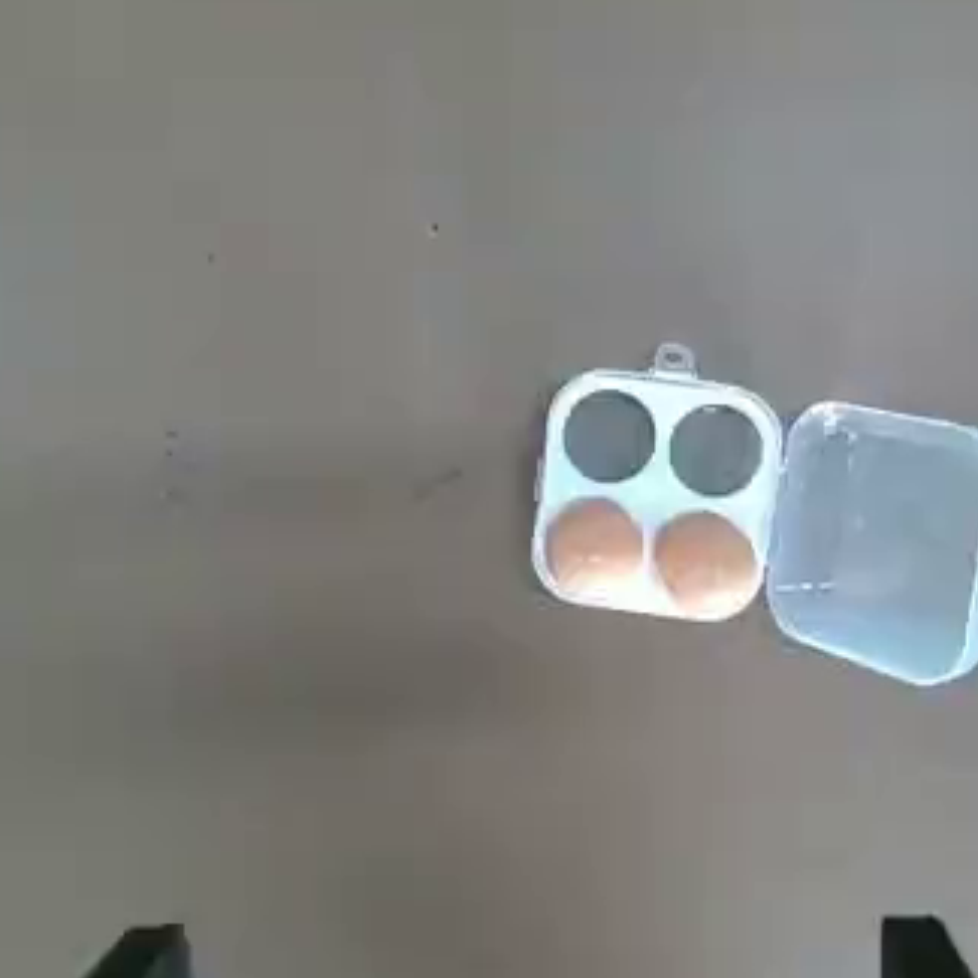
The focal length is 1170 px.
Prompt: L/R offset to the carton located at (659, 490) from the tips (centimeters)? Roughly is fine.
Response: Right: 3 cm

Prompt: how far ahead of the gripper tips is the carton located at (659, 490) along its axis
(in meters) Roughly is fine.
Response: Around 0.36 m

